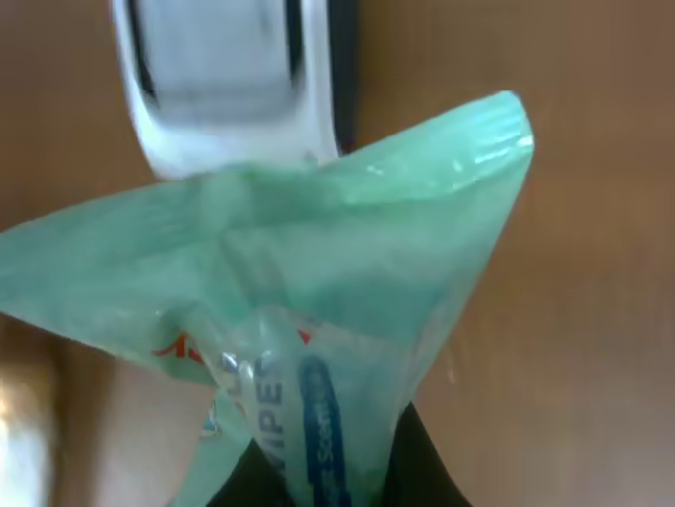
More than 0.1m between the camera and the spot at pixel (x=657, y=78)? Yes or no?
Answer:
Yes.
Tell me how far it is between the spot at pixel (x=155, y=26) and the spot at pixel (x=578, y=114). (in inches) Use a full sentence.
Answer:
The actual distance between the spot at pixel (x=155, y=26) and the spot at pixel (x=578, y=114) is close to 7.2in.
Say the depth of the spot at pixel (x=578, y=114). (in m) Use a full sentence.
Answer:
The camera sees the spot at pixel (x=578, y=114) at a depth of 0.200m.
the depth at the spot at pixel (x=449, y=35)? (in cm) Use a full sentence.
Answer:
The camera is separated from the spot at pixel (x=449, y=35) by 21.9cm.
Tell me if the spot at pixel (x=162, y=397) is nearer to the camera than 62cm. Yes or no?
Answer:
Yes.
